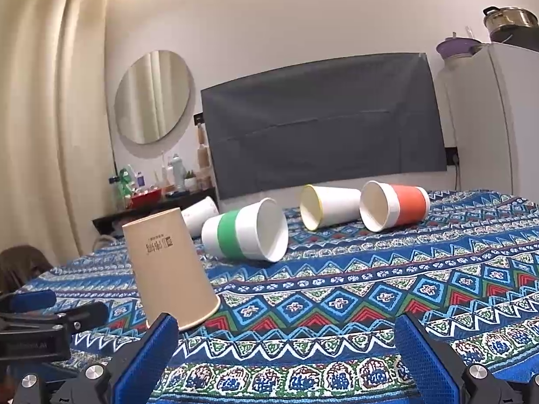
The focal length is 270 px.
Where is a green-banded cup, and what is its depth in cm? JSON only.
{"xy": [246, 235], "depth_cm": 29.2}
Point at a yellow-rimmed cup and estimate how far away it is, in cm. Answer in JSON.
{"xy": [327, 211], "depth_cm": 40.0}
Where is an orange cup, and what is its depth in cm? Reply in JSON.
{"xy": [395, 210], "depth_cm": 33.2}
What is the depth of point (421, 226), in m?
0.35
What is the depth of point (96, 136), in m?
1.22
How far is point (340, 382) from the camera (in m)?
0.12
